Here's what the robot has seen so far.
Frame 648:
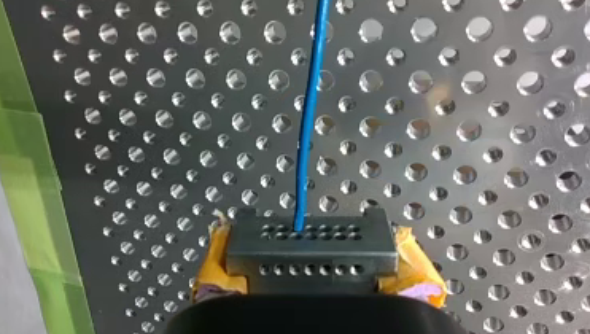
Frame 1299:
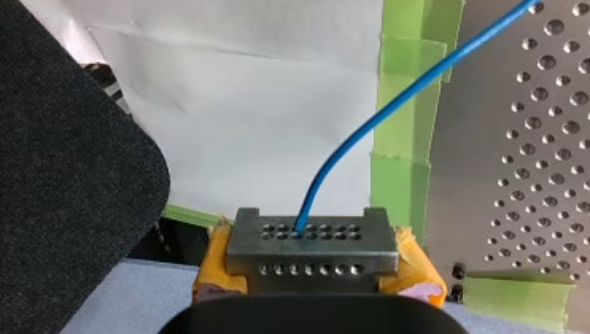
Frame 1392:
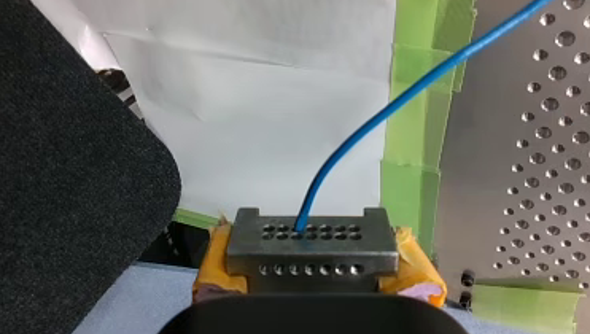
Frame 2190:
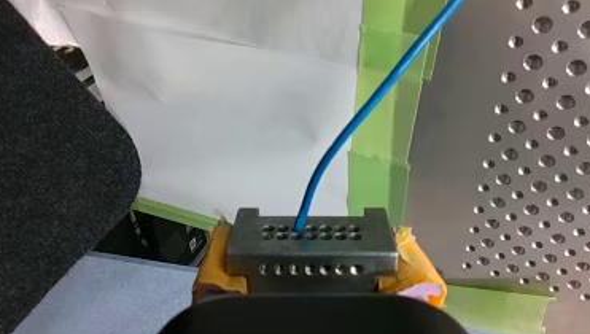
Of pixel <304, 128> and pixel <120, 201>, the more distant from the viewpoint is pixel <120, 201>.
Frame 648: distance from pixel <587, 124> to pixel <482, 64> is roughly 5 cm
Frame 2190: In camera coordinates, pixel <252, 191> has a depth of 41 cm.
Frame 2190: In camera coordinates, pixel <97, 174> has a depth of 45 cm.
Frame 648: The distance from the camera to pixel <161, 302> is 29 cm.
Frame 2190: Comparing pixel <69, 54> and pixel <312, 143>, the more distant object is pixel <69, 54>.
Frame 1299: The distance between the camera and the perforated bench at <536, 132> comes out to 29 cm.
